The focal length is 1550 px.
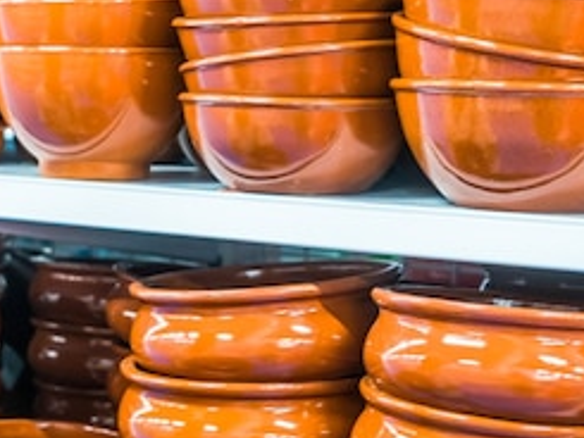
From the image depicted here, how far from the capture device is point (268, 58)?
1.21 metres

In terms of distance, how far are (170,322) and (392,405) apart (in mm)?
205

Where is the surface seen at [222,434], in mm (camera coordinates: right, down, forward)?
(-54, 170, 1213)

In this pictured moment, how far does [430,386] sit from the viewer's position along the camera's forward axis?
111 centimetres

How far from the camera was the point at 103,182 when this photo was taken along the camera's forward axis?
1359mm

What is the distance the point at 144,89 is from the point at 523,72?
38 cm

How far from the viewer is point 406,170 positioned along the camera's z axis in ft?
4.73

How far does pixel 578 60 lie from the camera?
1.08 meters

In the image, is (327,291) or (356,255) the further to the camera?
(356,255)

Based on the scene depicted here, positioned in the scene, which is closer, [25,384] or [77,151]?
[77,151]

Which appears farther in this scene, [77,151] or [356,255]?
[356,255]

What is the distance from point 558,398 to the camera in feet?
3.57

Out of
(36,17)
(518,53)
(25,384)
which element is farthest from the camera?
(25,384)

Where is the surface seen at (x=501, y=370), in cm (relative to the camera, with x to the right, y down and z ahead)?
(15, 11, 109)

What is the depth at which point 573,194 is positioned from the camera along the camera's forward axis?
112 centimetres

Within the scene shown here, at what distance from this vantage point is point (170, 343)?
123cm

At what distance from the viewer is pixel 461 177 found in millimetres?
1129

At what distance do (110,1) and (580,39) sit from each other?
43 centimetres

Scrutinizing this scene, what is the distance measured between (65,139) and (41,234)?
1.22 ft

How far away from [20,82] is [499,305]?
49cm

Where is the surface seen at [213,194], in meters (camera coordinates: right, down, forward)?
(-0.06, -0.02, 1.26)

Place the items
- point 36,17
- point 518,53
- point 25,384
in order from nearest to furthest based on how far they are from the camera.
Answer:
point 518,53, point 36,17, point 25,384

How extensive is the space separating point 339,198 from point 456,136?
149 millimetres
